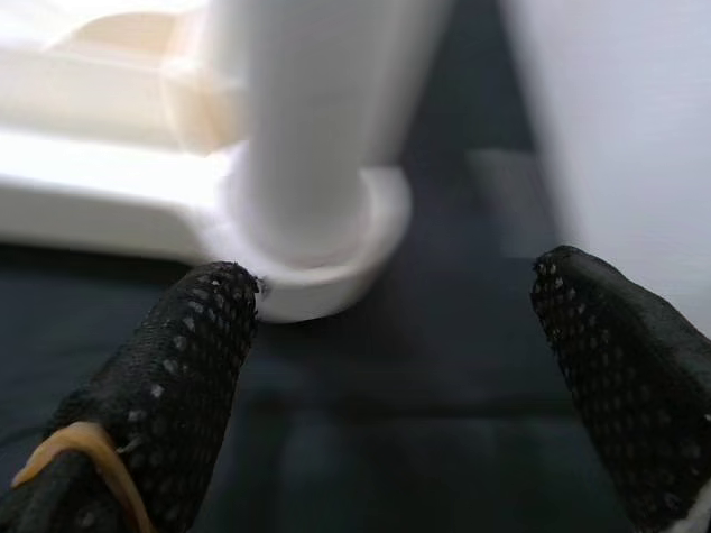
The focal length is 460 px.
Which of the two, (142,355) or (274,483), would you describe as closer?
(142,355)

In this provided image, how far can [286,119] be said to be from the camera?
87mm

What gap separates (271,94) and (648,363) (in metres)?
0.07

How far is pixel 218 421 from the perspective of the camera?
0.07m

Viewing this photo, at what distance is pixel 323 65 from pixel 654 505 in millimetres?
82

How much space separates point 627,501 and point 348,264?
7.8cm

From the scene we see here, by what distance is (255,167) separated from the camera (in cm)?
10.0

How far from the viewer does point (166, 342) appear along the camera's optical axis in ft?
0.21

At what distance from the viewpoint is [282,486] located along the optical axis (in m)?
0.12

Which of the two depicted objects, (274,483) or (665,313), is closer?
(665,313)

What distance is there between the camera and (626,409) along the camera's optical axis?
6.7cm

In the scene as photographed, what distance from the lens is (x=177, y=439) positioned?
0.203 feet

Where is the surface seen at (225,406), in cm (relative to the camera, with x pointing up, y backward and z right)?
(-2.3, -7.6, -2.1)

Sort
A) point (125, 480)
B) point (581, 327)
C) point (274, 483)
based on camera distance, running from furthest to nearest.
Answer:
point (274, 483)
point (581, 327)
point (125, 480)

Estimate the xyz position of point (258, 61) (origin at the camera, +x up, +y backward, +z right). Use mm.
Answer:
(35, -78, -17)

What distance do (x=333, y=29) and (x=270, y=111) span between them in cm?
2.1

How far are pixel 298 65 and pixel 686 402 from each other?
0.247 feet

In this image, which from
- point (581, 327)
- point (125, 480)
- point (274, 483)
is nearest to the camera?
point (125, 480)

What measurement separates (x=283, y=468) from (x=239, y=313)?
6.1cm

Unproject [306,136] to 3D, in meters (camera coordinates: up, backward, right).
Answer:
(0.027, -0.092, -0.010)

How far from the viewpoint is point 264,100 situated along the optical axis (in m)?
0.08

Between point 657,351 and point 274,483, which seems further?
point 274,483

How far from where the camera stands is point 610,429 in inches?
2.75
